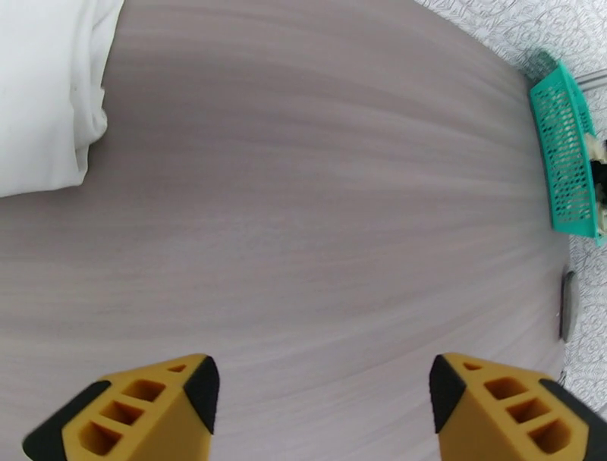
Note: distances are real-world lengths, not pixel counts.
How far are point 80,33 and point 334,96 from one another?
20.1 cm

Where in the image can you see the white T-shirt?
[37, 91]

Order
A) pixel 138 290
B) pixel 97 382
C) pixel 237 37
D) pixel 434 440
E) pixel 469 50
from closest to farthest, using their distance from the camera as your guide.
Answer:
pixel 97 382 < pixel 138 290 < pixel 237 37 < pixel 434 440 < pixel 469 50

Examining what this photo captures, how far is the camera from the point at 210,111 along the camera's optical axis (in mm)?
186

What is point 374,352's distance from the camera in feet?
0.767

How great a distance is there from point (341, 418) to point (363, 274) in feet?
0.382

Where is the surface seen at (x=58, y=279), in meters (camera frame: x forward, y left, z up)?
(0.128, 0.141, -0.030)

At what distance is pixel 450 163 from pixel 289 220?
201 millimetres

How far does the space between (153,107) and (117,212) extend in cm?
6.8

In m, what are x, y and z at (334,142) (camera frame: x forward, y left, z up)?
(0.234, -0.015, 0.062)

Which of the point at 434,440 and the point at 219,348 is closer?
the point at 219,348

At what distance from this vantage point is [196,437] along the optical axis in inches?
2.85

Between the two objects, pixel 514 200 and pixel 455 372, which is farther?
pixel 514 200

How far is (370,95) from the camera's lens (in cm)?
26.1

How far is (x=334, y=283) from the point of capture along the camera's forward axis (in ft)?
0.726

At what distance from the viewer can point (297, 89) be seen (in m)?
0.222

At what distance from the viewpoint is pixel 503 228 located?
36.9 centimetres

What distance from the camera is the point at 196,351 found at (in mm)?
167

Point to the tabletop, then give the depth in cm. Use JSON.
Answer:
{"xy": [304, 189], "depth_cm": 21.6}
